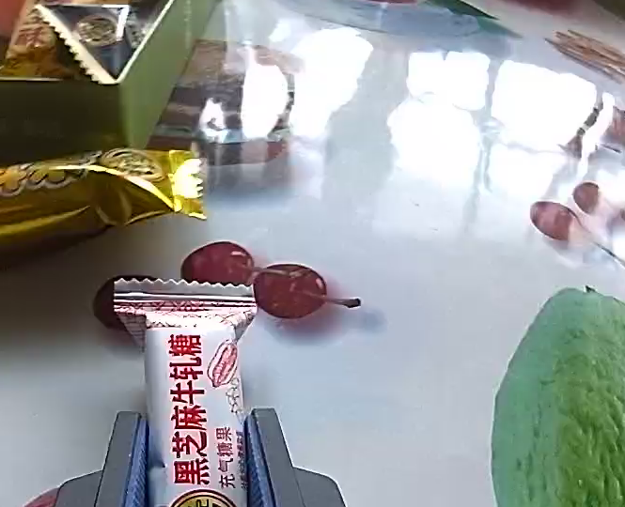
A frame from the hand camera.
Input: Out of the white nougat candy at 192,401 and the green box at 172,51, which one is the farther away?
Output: The green box.
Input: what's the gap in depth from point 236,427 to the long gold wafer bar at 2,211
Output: 2.6 centimetres.
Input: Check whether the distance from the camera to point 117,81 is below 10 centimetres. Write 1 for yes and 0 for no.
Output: 0
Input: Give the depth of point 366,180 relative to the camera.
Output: 18.7 centimetres.
